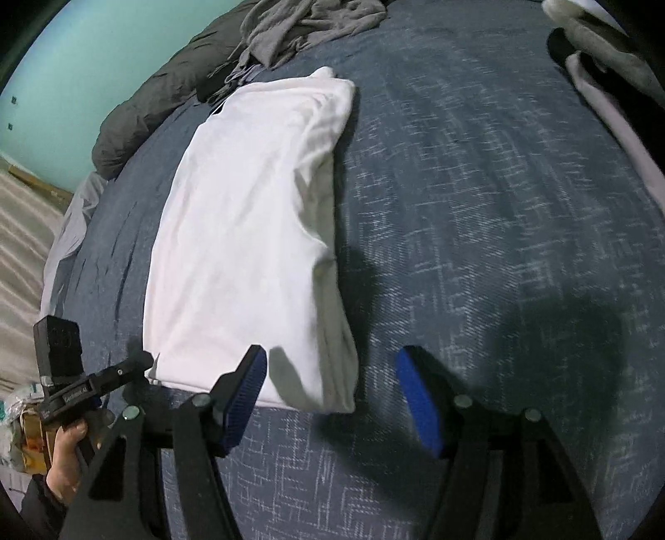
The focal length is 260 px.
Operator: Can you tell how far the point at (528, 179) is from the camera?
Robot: 10.3 cm.
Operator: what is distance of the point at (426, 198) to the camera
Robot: 13.2 cm.
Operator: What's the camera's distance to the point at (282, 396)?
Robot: 11.6 cm.
